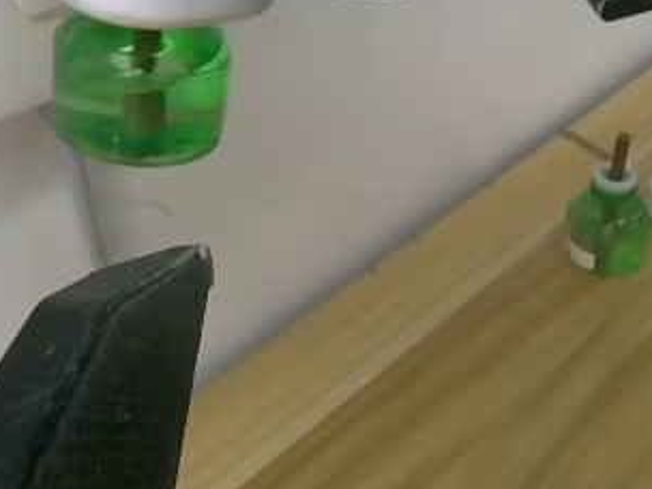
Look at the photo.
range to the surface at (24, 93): 9.4 in
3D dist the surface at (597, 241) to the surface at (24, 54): 11.6 in
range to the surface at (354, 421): 15.7 in
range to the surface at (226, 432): 16.0 in
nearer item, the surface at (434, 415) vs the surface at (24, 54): the surface at (24, 54)
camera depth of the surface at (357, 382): 16.3 in
